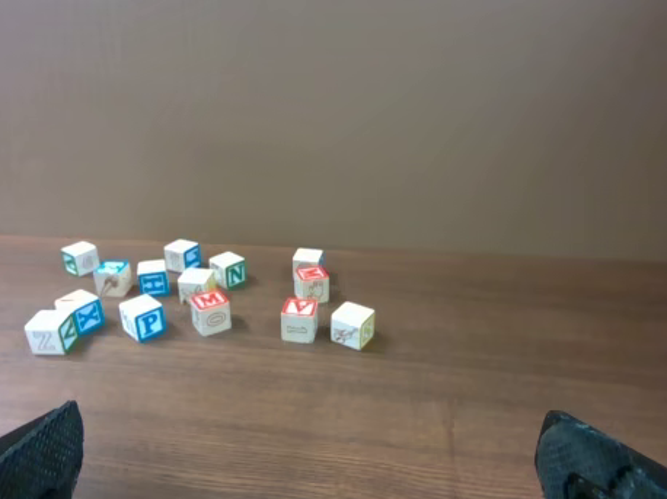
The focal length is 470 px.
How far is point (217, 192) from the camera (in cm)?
62.1
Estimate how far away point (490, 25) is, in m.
0.498
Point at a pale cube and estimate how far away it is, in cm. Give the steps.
Location: (300, 310)
Endpoints: (299, 298), (299, 342)
Size in pixels = 342 - 298 = 44 px
Real size ≈ 4.1 cm
Distance = focal length * real size / size in pixels = 470 * 4.1 / 44 = 43.8 cm
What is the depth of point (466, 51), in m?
0.512
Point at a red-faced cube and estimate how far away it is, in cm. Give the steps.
Location: (208, 303)
Endpoints: (208, 292), (214, 334)
Size in pixels = sqrt((214 - 208)^2 + (334 - 292)^2) = 42 px
Real size ≈ 4.0 cm
Distance = focal length * real size / size in pixels = 470 * 4.0 / 42 = 44.8 cm
